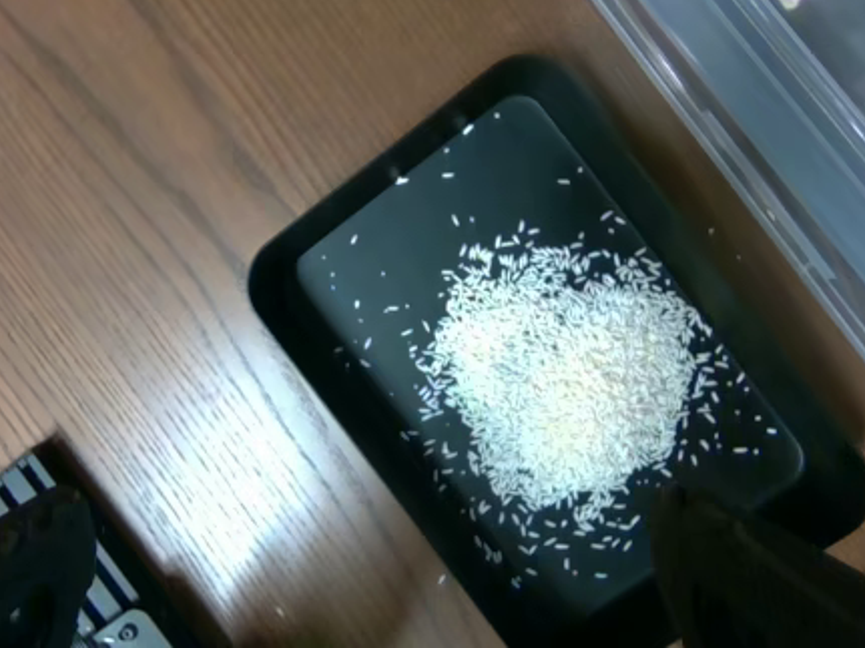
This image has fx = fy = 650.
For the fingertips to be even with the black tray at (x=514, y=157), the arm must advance 11 in.
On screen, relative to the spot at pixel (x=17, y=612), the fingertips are higher.
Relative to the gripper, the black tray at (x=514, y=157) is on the right.
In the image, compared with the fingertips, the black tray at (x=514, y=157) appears higher.
